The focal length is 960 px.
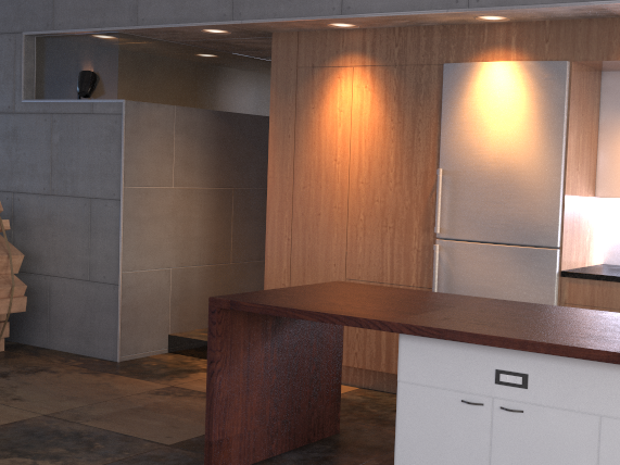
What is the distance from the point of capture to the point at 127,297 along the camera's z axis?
8.24 meters

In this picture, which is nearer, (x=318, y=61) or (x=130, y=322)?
(x=318, y=61)

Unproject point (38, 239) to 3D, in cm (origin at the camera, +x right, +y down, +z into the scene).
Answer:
(-233, 6, 877)

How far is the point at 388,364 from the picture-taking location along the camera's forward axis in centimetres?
716

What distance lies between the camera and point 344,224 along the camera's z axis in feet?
24.2

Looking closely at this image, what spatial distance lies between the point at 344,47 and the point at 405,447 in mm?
3658

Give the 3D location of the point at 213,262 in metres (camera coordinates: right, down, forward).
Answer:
(-0.87, 0.27, 9.01)

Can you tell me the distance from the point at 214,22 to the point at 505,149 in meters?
2.49

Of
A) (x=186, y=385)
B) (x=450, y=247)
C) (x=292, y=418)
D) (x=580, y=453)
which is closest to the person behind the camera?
(x=580, y=453)

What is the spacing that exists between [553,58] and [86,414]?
3.86 meters

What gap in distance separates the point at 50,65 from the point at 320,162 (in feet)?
9.18

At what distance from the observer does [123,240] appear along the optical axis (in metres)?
8.17

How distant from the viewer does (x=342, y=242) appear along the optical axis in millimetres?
7386

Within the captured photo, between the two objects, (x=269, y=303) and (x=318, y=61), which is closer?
(x=269, y=303)

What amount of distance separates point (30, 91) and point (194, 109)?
1.44m

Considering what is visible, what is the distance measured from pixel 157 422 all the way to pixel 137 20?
3.35m

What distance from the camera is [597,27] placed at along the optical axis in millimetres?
6078

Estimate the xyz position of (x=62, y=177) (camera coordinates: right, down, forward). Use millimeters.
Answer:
(-2077, -465, 8559)

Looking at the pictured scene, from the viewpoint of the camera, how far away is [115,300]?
26.9 ft

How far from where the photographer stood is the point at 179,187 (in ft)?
28.3

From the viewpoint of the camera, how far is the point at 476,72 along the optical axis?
21.5 feet

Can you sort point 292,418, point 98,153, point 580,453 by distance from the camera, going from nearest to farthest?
point 580,453 < point 292,418 < point 98,153

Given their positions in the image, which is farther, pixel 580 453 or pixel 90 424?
pixel 90 424
